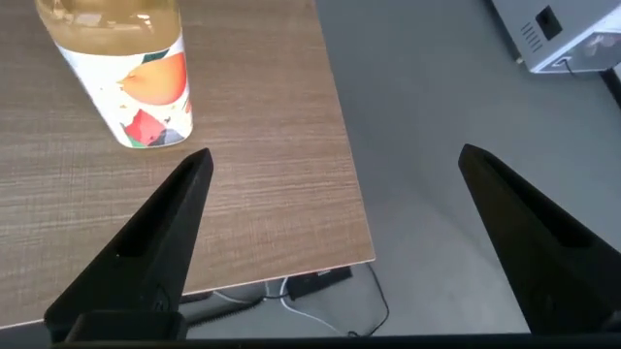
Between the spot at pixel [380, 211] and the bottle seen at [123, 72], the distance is 1.083m.
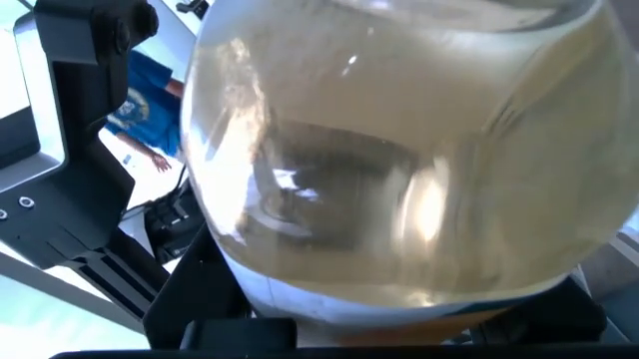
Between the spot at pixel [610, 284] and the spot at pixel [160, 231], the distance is 1.169m.
